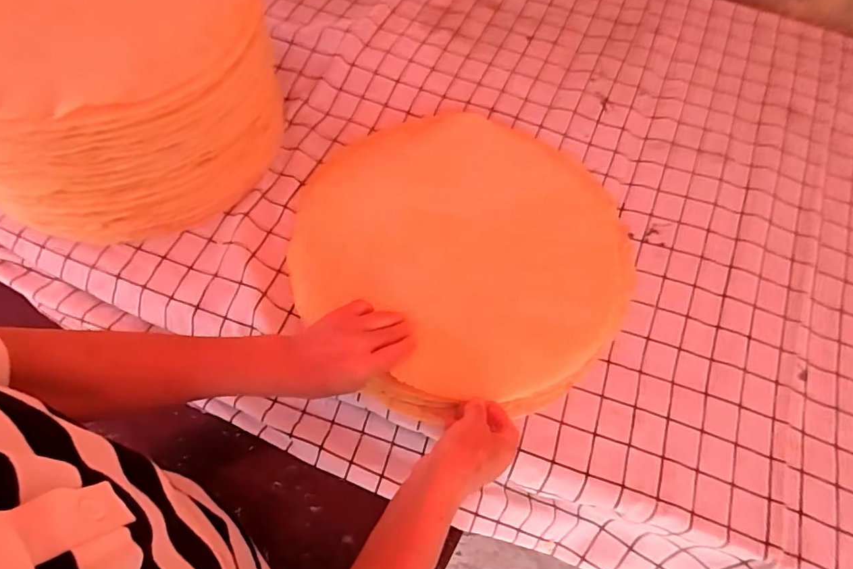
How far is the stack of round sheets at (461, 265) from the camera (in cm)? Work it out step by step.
Endpoints: (287, 265), (634, 265)
Actual size ≈ 39.7 cm
Size in the image = 634 - 287 = 347 px
Focal length ≈ 490 px
Distance = focal length × actual size / size in the image = 490 × 39.7 / 347 = 56.1 cm
